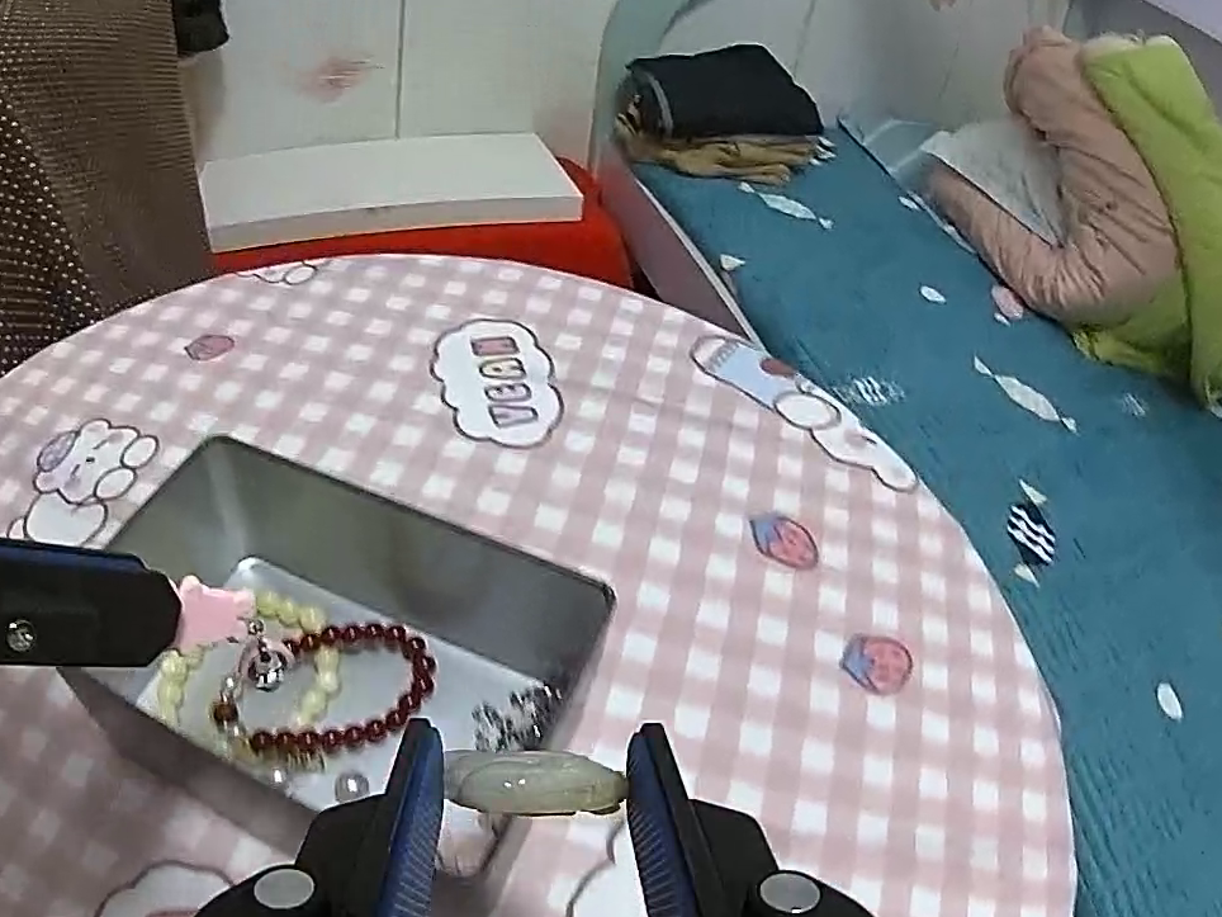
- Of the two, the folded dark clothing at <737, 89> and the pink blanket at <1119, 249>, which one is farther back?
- the folded dark clothing
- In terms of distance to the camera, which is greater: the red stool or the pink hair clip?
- the red stool
